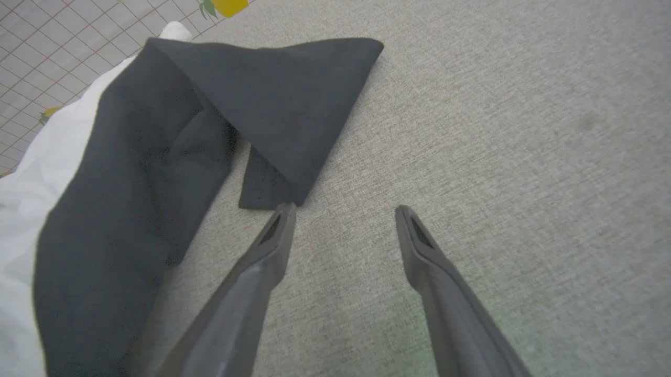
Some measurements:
- nearest to cam (pixel (138,240)|pixel (325,15)): pixel (138,240)
- pixel (305,315) depth estimate: 114 millimeters
- pixel (152,27) vs pixel (621,111) farther: pixel (152,27)
- pixel (311,232) camera range: 129 millimeters
- range pixel (152,27) to pixel (621,111): 875 millimeters
